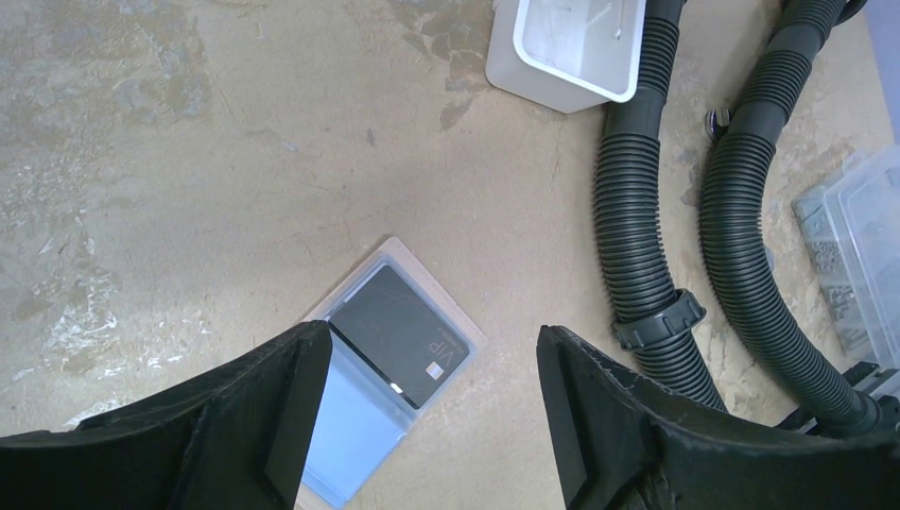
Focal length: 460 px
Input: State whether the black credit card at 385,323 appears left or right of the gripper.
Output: Hmm, left.
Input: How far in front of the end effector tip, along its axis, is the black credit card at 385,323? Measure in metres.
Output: Roughly 0.088 m.
